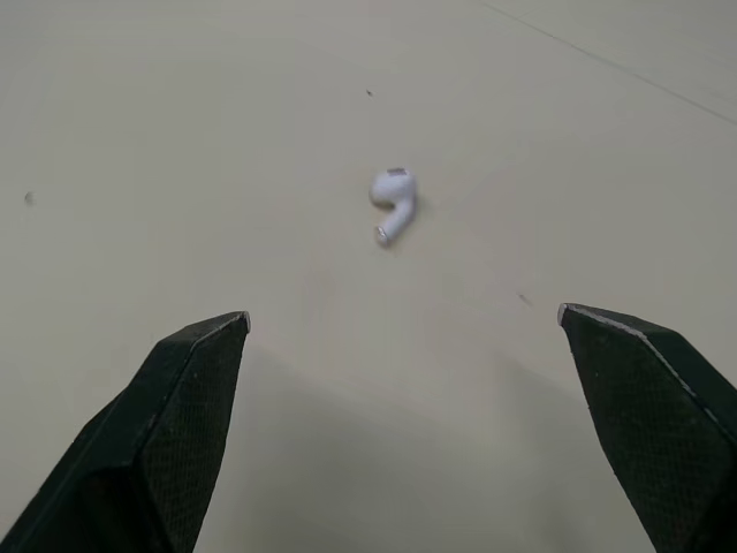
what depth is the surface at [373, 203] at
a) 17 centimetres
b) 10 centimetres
a) 17 centimetres
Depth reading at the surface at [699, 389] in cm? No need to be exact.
6 centimetres
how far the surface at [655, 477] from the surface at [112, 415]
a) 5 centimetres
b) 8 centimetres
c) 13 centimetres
b) 8 centimetres
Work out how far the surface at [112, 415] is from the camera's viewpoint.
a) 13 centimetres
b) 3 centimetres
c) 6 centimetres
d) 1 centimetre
c) 6 centimetres
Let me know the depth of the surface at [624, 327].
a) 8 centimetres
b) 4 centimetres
a) 8 centimetres
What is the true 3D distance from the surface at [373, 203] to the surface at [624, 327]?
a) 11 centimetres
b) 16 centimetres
a) 11 centimetres
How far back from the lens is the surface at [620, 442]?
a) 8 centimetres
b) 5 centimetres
a) 8 centimetres
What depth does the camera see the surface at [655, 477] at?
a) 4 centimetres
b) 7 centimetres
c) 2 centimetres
b) 7 centimetres
